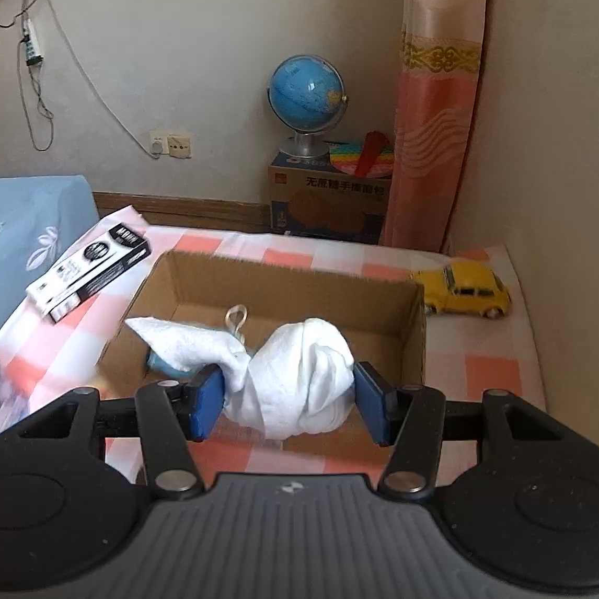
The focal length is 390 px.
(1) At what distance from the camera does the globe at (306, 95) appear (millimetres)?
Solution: 894
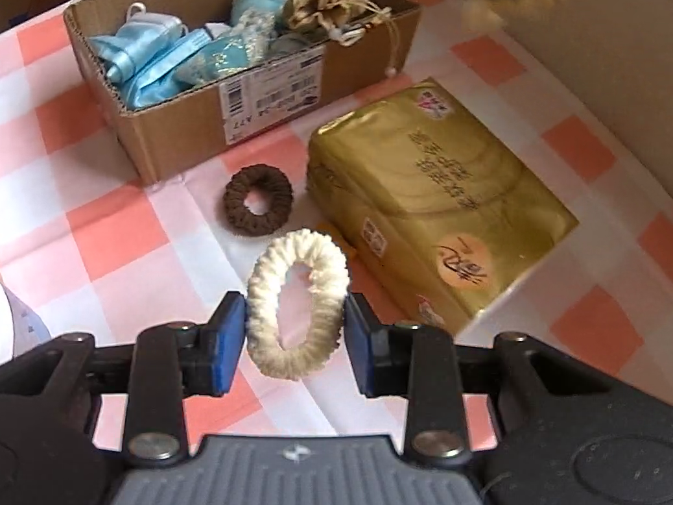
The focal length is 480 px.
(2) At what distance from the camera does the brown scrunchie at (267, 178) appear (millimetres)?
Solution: 298
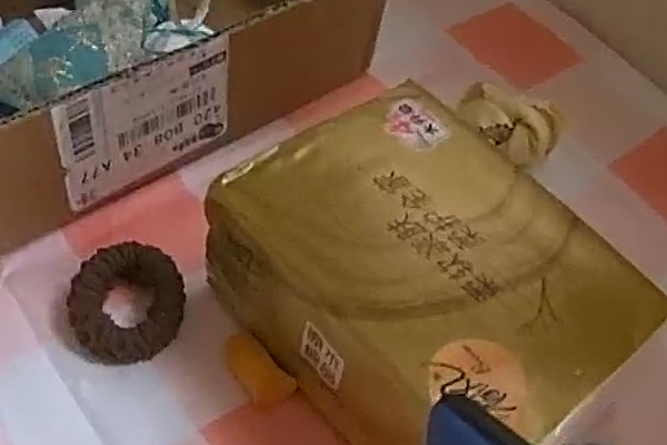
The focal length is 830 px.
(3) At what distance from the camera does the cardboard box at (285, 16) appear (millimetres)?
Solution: 316
